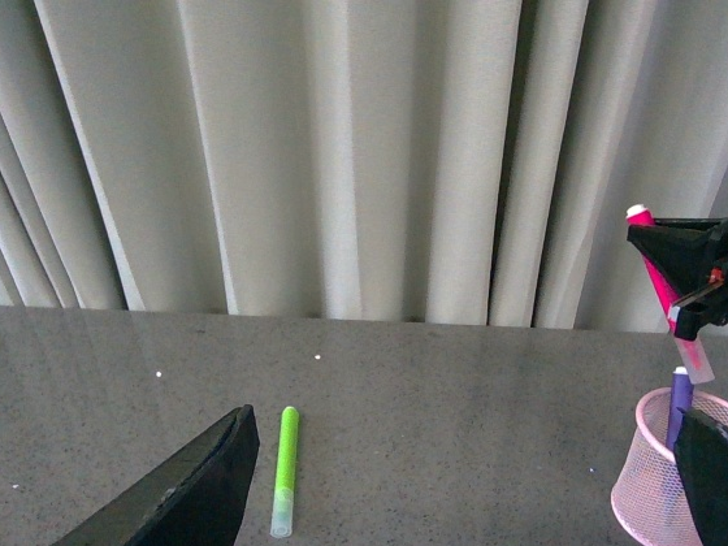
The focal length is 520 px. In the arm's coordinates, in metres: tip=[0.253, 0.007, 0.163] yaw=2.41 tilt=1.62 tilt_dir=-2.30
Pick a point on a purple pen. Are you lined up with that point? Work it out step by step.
Purple pen: pixel (681, 386)
Spot straight below the gripper: below the picture
Error right in the picture ≈ 0.196 m
Error up in the picture ≈ 0.242 m
Picture right, in the arm's axes = (cos(yaw), sin(yaw)) = (cos(2.41), sin(2.41)) = (-0.744, 0.668)
Picture up, in the arm's axes = (-sin(yaw), cos(yaw)) = (-0.668, -0.744)
Move = error right * picture right + error up * picture up = 0.196 * (-0.744, 0.668) + 0.242 * (-0.668, -0.744) = (-0.307, -0.049) m
Goal = tip + move = (0.253, 0.007) + (-0.307, -0.049) = (-0.054, -0.042) m
Distance to move = sqrt((-0.307)^2 + (-0.049)^2) = 0.311 m
Lined up (within 0.02 m)? 0.311 >= 0.02, so no
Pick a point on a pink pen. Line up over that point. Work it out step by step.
Pink pen: pixel (638, 215)
Spot straight below the gripper: below the picture
Error right in the picture ≈ 0.128 m
Error up in the picture ≈ 0.230 m
Picture right, in the arm's axes = (cos(yaw), sin(yaw)) = (cos(2.41), sin(2.41)) = (-0.744, 0.668)
Picture up, in the arm's axes = (-sin(yaw), cos(yaw)) = (-0.668, -0.744)
Move = error right * picture right + error up * picture up = 0.128 * (-0.744, 0.668) + 0.230 * (-0.668, -0.744) = (-0.249, -0.086) m
Goal = tip + move = (0.253, 0.007) + (-0.249, -0.086) = (0.004, -0.079) m
Distance to move = sqrt((-0.249)^2 + (-0.086)^2) = 0.263 m
Lined up already (within 0.02 m)? 0.263 >= 0.02, so no
